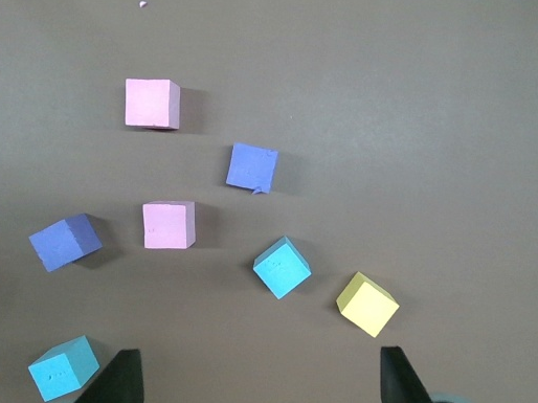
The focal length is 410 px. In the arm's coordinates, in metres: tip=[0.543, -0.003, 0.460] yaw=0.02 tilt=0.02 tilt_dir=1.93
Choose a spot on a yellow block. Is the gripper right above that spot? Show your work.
Yellow block: pixel (364, 303)
Spot straight below the gripper: (281, 214)
Offset right in the picture ≈ 0.119 m
Offset up in the picture ≈ -0.121 m
Picture right, in the arm's axes = (cos(yaw), sin(yaw)) = (cos(0.02), sin(0.02)) = (1.000, 0.020)
Picture up, in the arm's axes = (-sin(yaw), cos(yaw)) = (-0.020, 1.000)
Move = offset right * picture right + offset up * picture up = 0.119 * (1.000, 0.020) + (-0.121) * (-0.020, 1.000) = (0.121, -0.119) m
Goal = tip + move = (0.543, -0.003) + (0.121, -0.119) = (0.664, -0.122) m
Distance to move = sqrt(0.121^2 + (-0.119)^2) = 0.170 m
Lined up (within 0.02 m)? 0.170 >= 0.02, so no
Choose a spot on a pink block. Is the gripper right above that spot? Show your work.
Pink block: pixel (169, 219)
Spot straight below the gripper: (281, 214)
Offset right in the picture ≈ -0.155 m
Offset up in the picture ≈ 0.003 m
Picture right, in the arm's axes = (cos(yaw), sin(yaw)) = (cos(0.02), sin(0.02)) = (1.000, 0.020)
Picture up, in the arm's axes = (-sin(yaw), cos(yaw)) = (-0.020, 1.000)
Move = offset right * picture right + offset up * picture up = -0.155 * (1.000, 0.020) + 0.003 * (-0.020, 1.000) = (-0.155, 0.000) m
Goal = tip + move = (0.543, -0.003) + (-0.155, 0.000) = (0.388, -0.003) m
Distance to move = sqrt((-0.155)^2 + 0.000^2) = 0.155 m
Lined up (within 0.02 m)? 0.155 >= 0.02, so no
